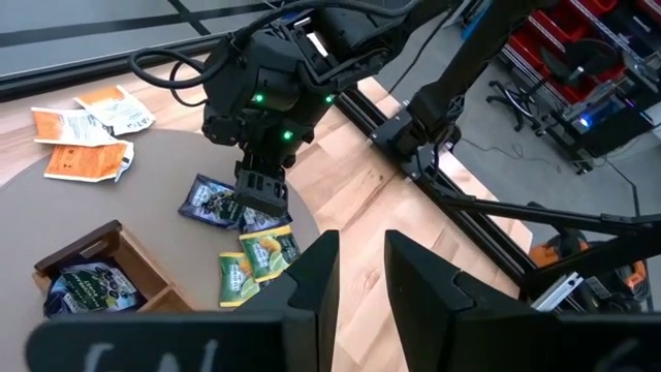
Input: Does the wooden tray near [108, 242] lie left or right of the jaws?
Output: Left
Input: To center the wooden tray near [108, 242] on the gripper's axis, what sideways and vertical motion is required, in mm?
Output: Left by 225 mm; down by 100 mm
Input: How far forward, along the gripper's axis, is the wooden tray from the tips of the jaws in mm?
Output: 182 mm
